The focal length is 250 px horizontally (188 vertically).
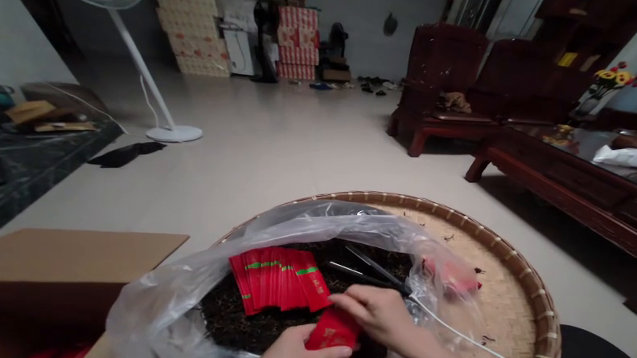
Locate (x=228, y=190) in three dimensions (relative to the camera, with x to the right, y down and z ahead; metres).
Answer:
(-0.466, 0.093, 1.467)

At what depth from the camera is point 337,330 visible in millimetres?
278

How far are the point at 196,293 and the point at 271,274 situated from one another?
10.7 cm

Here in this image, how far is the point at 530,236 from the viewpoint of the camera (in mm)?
1135

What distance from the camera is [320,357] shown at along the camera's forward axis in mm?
250

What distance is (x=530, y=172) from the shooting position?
1220 millimetres

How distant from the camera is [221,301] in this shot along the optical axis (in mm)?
379

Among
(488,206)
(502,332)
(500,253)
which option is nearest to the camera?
(502,332)

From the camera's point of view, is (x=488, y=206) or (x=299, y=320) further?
(x=488, y=206)

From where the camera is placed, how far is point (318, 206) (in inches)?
20.72

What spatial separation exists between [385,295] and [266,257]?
0.751ft

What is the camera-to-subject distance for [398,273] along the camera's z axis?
0.416 metres

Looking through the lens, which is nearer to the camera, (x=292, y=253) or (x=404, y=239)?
(x=404, y=239)

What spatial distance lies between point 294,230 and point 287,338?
18.9 cm

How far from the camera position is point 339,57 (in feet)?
16.424

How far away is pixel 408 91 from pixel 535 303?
2.234m

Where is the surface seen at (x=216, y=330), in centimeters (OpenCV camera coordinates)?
(-14.4, 28.2, 34.3)

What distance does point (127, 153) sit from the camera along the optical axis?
71.44 inches

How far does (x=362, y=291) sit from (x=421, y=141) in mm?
1918

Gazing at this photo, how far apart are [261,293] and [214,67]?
4.437 m

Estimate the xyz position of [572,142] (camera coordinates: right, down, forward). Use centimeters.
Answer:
(267.9, -54.9, 232.0)

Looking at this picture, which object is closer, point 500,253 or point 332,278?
point 332,278

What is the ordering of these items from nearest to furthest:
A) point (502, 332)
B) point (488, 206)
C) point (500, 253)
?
point (502, 332), point (500, 253), point (488, 206)
